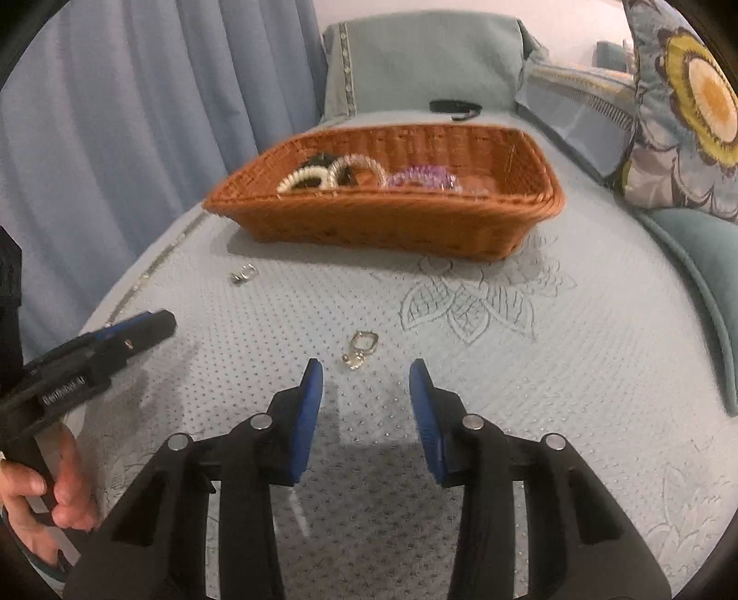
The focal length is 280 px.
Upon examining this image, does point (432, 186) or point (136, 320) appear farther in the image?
point (432, 186)

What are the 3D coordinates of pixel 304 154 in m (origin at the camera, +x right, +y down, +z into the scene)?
(-0.081, -0.186, 0.323)

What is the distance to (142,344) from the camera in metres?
0.127

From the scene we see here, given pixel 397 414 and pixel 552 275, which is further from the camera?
pixel 552 275

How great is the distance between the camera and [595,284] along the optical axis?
0.162m

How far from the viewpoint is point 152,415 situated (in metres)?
0.141

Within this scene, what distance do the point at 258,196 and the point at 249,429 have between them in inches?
6.71

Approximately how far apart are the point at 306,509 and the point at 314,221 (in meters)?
0.184

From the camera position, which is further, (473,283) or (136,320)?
(473,283)

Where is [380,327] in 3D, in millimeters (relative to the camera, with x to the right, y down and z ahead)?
(8, 16, 165)

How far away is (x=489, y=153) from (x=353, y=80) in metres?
0.939

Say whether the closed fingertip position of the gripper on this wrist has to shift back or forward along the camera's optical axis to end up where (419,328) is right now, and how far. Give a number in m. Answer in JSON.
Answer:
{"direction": "forward", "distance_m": 0.031}

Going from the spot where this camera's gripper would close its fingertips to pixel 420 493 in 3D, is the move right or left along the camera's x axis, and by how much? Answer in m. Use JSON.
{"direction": "right", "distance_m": 0.021}

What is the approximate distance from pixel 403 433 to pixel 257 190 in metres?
0.268

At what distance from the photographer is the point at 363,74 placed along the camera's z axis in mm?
835

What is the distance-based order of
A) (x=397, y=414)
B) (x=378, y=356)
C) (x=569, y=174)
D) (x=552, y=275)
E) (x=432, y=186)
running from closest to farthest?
(x=397, y=414)
(x=378, y=356)
(x=552, y=275)
(x=432, y=186)
(x=569, y=174)

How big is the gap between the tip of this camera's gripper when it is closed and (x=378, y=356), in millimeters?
23

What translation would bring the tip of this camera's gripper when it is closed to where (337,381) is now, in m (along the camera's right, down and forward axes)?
(-0.017, 0.006, 0.016)

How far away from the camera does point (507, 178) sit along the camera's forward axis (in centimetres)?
23.8

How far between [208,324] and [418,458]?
0.567 feet

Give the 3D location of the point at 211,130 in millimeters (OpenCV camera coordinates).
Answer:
(-416, -454, 579)

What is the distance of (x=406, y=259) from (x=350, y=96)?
102.8 cm

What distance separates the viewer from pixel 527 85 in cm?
63.9

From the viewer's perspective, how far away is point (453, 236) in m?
0.175

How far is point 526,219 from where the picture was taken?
0.129 metres

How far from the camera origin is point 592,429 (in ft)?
0.319

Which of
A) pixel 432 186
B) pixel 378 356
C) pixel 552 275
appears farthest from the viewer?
pixel 432 186
